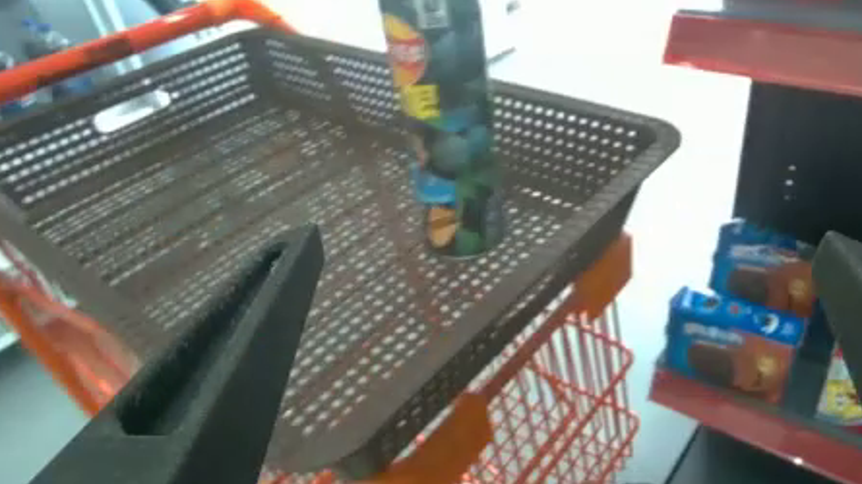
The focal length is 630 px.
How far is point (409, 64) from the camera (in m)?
0.406
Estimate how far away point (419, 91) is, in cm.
41.7
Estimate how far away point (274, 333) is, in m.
0.105
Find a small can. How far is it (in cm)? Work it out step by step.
Pixel: (454, 182)
Endpoints: (405, 113), (491, 103)
Size in pixels = sqrt((491 - 405)^2 + (113 - 103)^2) = 87 px
Real size: about 6.0 cm
Distance from the camera = focal length * real size / size in pixels = 630 * 6.0 / 87 = 43.4 cm
